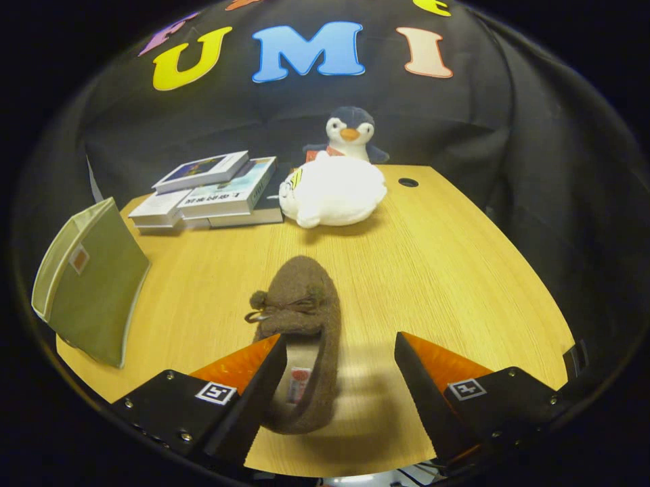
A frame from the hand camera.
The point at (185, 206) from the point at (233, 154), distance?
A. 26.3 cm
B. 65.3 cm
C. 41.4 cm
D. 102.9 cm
A
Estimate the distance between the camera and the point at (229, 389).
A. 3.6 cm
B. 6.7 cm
B
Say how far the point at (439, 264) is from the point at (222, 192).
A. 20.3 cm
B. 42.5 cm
B
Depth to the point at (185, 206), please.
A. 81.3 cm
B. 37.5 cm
B
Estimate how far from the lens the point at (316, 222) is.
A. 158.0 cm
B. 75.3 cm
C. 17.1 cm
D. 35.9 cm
D
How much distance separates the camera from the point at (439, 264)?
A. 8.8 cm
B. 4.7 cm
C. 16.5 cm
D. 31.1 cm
D
